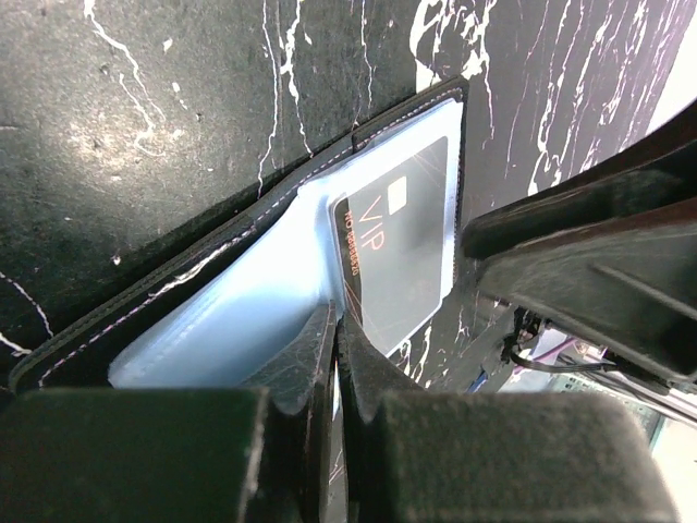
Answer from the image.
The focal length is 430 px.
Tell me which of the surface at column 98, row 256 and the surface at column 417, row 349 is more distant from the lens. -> surface at column 417, row 349
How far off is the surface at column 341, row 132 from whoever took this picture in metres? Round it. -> 0.13
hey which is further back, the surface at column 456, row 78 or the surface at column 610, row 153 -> surface at column 610, row 153
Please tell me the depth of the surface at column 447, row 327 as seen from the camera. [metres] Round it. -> 0.26
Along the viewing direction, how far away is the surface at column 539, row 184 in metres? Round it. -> 0.29
